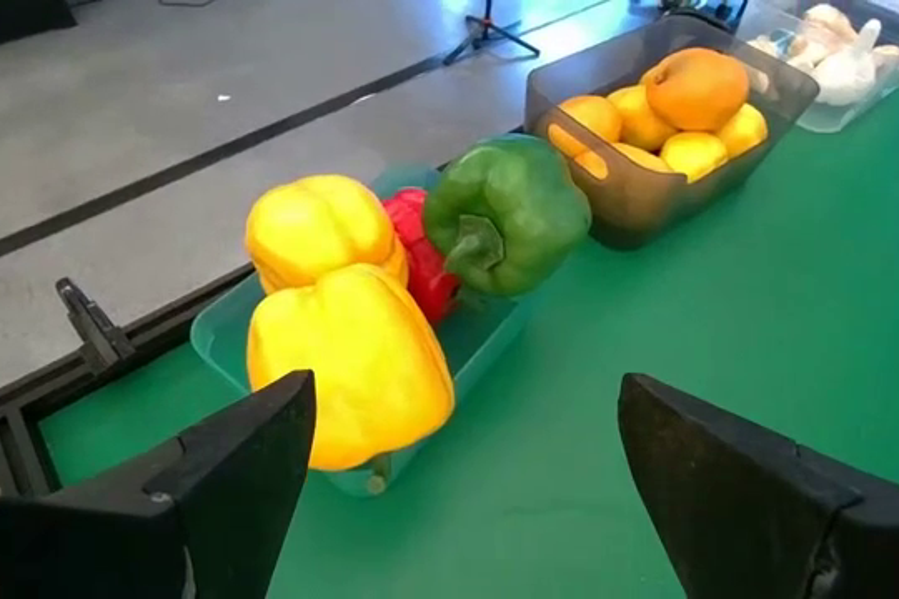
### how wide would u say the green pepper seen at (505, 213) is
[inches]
Approx. 3.0 in.

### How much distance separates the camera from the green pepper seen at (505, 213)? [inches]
Approx. 9.8 in.

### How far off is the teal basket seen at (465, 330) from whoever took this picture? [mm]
Approx. 349 mm.

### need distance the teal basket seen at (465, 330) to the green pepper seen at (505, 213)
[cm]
Approx. 11.8 cm.

